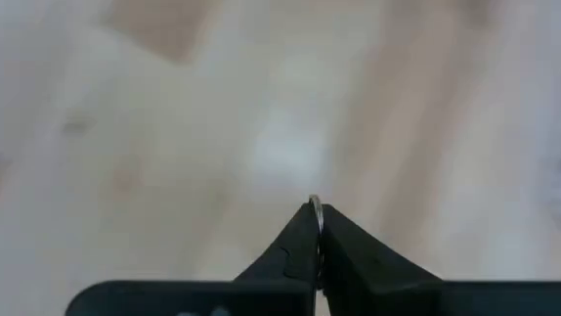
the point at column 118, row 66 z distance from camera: 15 cm
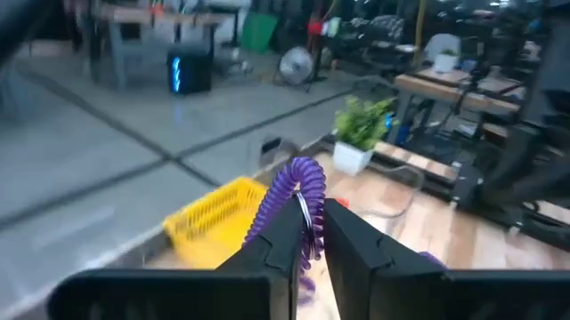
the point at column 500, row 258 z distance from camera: 48 cm
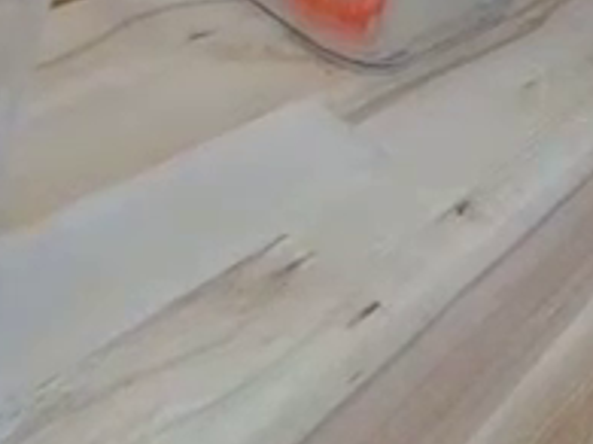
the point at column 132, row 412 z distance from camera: 26 cm
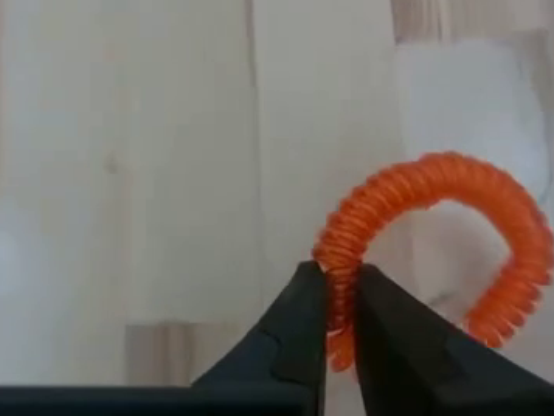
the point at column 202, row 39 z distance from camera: 16 cm
